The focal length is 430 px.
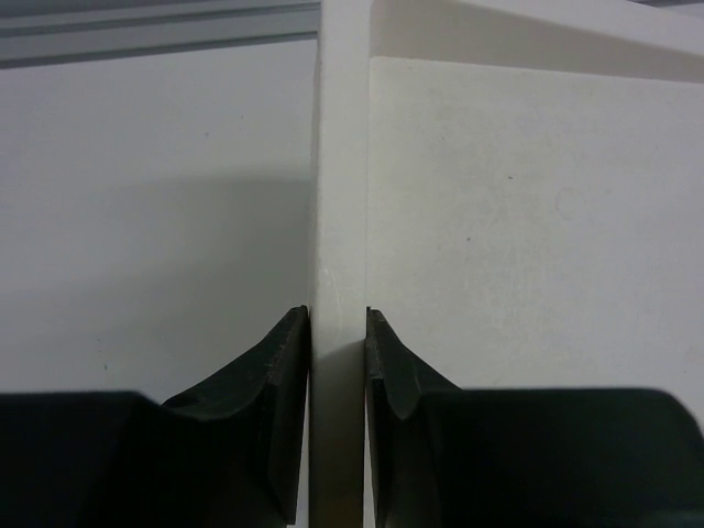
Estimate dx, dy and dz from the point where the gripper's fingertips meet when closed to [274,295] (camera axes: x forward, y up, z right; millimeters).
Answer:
(230, -9, -65)

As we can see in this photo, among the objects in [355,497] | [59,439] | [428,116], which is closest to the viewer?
[59,439]

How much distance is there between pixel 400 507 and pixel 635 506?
0.148 ft

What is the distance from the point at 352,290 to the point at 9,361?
1.252 feet

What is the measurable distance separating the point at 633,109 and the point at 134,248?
364 mm

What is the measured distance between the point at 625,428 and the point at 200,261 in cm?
37.7

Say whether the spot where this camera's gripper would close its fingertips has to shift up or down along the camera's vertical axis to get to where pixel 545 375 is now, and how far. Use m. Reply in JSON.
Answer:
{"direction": "down", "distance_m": 0.021}

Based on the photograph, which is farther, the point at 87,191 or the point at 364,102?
the point at 87,191

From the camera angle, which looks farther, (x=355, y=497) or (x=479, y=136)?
(x=479, y=136)

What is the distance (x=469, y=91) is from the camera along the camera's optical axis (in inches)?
6.01

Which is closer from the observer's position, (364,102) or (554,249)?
(364,102)

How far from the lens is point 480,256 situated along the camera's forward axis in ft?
0.492

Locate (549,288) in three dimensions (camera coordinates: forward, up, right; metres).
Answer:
(0.152, -0.009, 0.069)

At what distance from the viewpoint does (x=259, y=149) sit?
38.6 cm

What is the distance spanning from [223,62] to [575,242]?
35.3 cm

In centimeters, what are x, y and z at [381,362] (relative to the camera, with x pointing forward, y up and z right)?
(9.5, -2.2, 0.5)

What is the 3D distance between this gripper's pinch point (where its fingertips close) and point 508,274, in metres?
0.062

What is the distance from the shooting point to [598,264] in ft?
0.509

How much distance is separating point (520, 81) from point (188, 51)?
0.337 metres

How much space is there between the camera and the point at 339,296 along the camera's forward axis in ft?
0.364

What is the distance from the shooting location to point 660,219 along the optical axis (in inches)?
6.36

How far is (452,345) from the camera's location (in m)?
0.148

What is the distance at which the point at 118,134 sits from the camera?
37.4 cm

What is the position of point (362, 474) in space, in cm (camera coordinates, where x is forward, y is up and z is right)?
(10.8, -5.3, 0.2)

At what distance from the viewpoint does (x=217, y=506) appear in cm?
6.1

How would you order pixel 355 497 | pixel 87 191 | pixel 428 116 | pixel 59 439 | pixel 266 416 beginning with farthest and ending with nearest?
1. pixel 87 191
2. pixel 428 116
3. pixel 355 497
4. pixel 266 416
5. pixel 59 439

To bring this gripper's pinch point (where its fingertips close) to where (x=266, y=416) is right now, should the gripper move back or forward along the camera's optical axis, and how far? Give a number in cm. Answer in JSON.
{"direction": "back", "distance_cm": 6.9}
